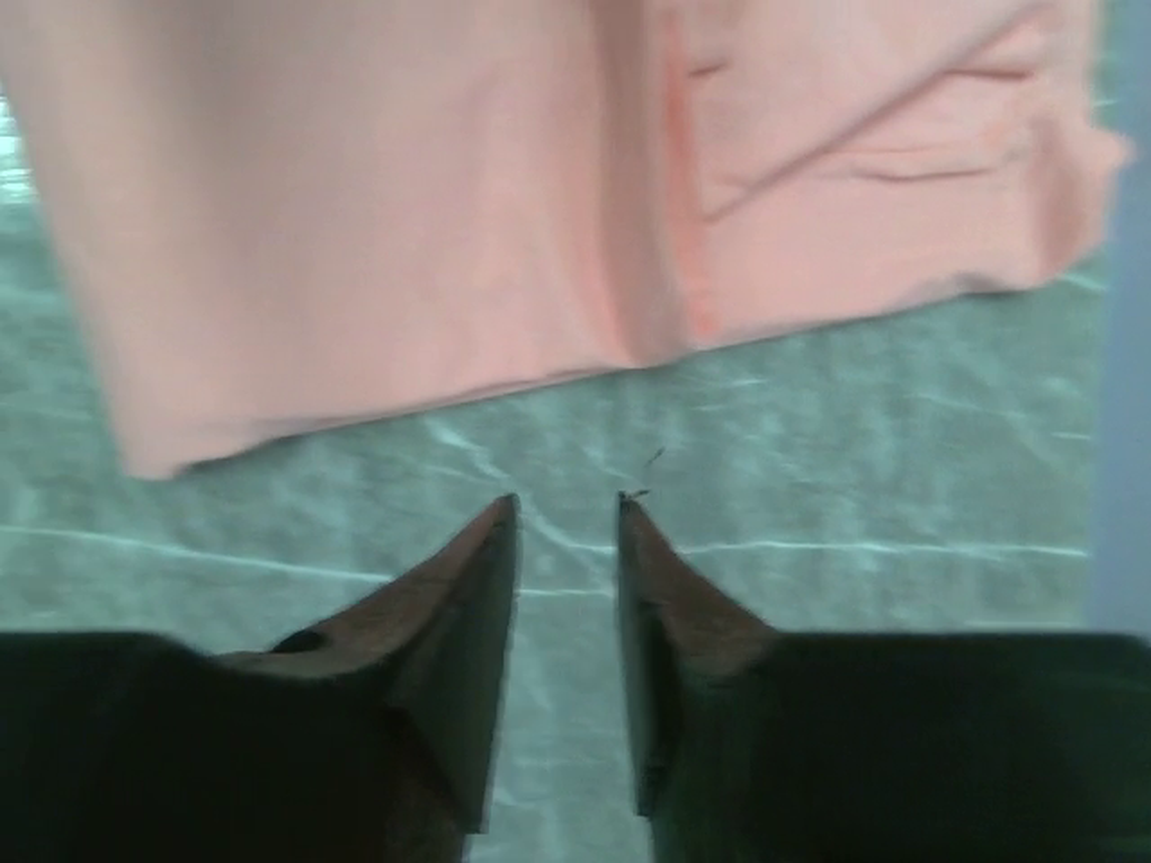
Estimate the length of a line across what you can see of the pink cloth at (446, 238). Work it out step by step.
Actual span ~ 40.4 cm
Edges: (54, 238), (1099, 238)
Span in the image = 1099 - 54 = 1045 px
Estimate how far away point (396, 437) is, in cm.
26.1
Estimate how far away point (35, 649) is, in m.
0.03
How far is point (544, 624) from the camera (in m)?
0.29
